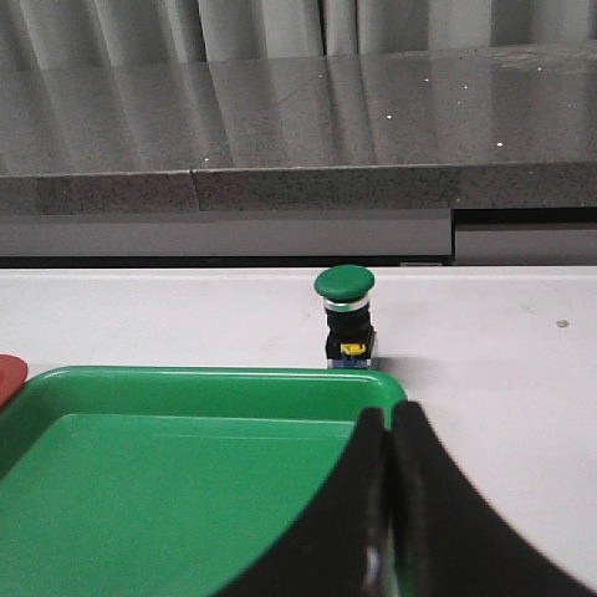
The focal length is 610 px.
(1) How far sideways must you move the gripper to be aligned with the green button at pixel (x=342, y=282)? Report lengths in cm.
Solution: 3.1 cm to the left
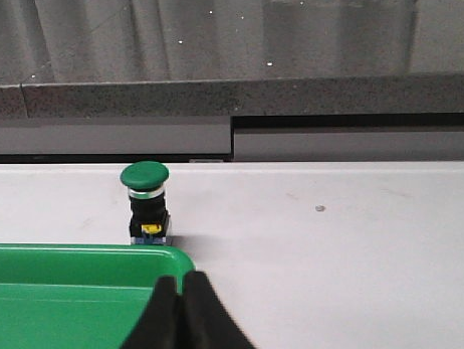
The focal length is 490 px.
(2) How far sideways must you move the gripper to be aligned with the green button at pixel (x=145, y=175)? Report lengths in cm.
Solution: 2.9 cm to the left
